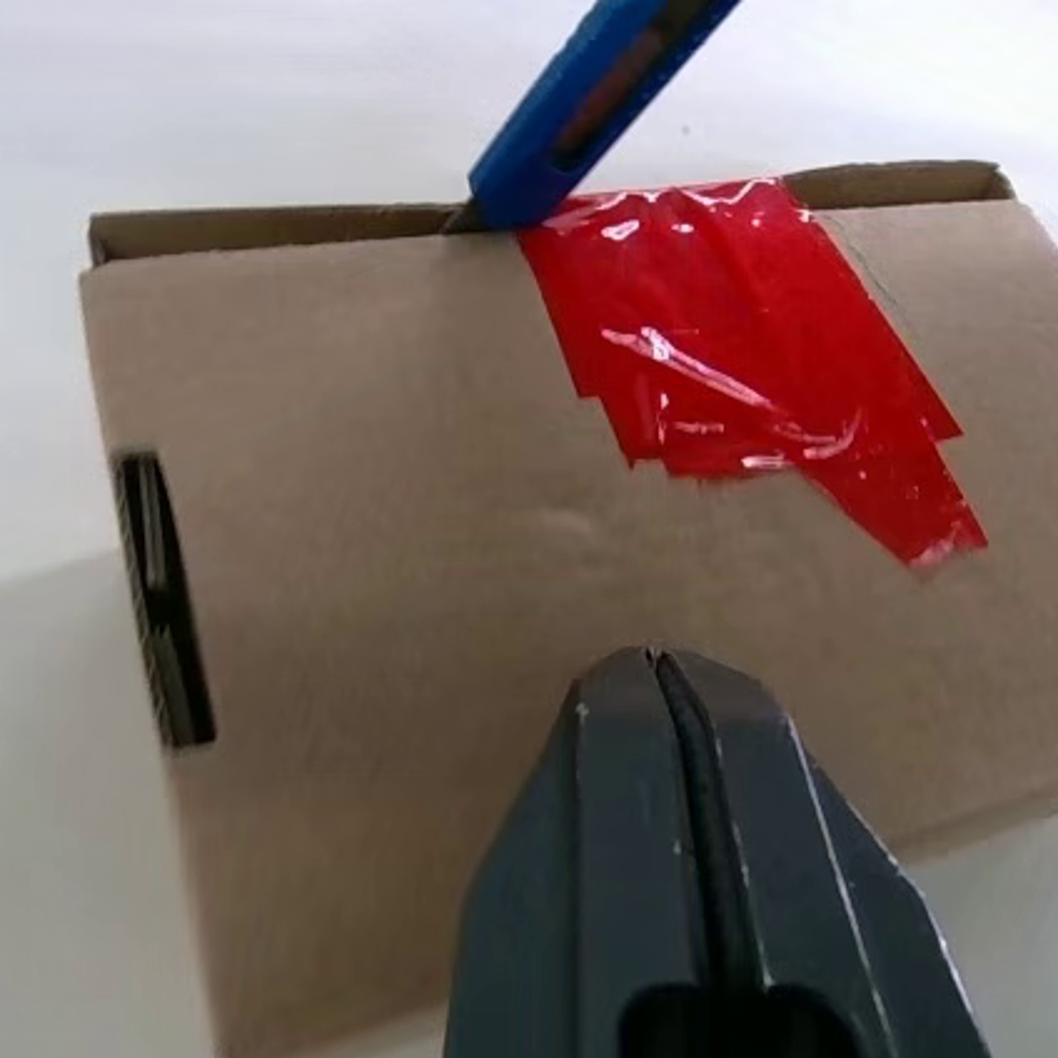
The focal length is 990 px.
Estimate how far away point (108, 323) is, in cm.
10.9
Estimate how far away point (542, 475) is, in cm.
11.1
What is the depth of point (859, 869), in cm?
6.4
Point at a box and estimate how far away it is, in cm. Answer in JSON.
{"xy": [393, 535], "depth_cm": 10.4}
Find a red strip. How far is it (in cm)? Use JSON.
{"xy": [734, 350], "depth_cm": 12.6}
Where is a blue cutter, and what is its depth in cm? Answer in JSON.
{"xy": [630, 48], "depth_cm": 10.7}
